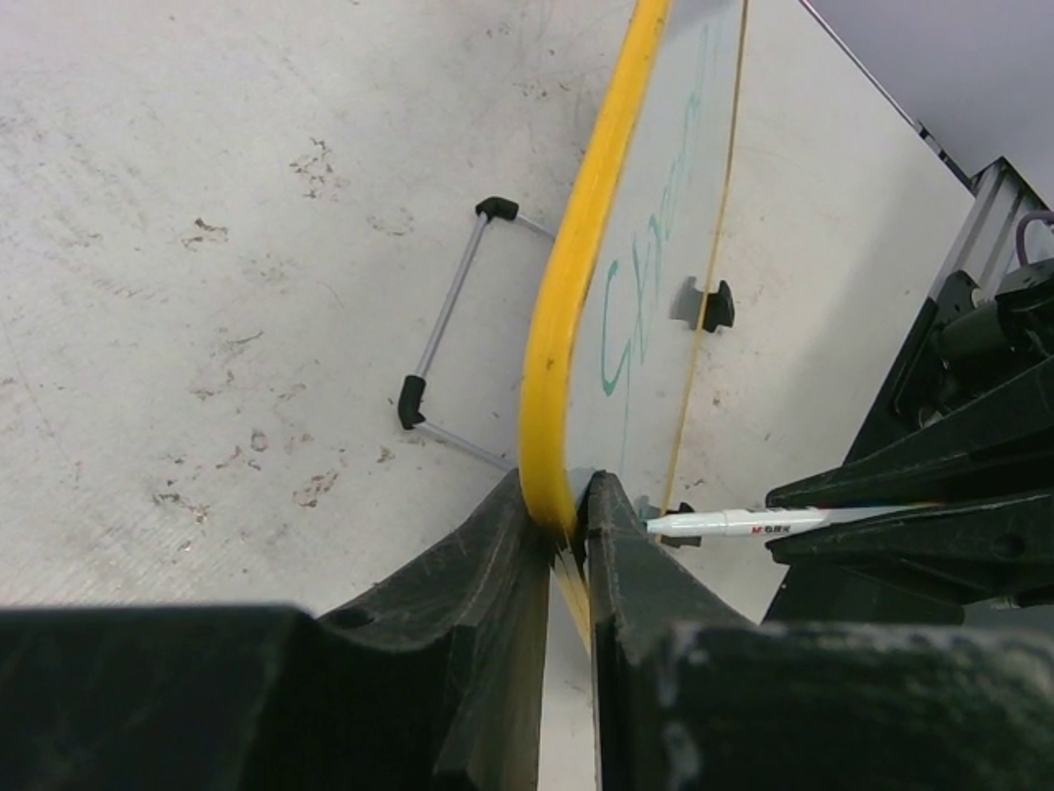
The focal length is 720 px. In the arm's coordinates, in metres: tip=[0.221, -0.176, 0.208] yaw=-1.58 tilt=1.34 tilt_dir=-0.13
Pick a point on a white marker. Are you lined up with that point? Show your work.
White marker: pixel (769, 519)
Going straight down, the gripper lands at: (564, 485)
Gap right in the image: about 0.118 m
Gap up in the image: about 0.024 m, after correcting for the viewing angle (in raw pixels, the point is below the landing spot)
Image right, in the arm's axes = (cos(yaw), sin(yaw)) = (cos(-1.58), sin(-1.58)) = (-0.009, -1.000)
Image up, in the arm's axes = (-sin(yaw), cos(yaw)) = (1.000, -0.009)
Move = gap right * image right + gap up * image up = 0.118 * (-0.009, -1.000) + 0.024 * (1.000, -0.009) = (0.023, -0.118) m
Target = tip + move = (0.221, -0.176) + (0.023, -0.118) = (0.244, -0.294) m
Length of the move = sqrt(0.023^2 + (-0.118)^2) = 0.120 m
Lined up (within 0.02 m)? 0.120 >= 0.02, so no
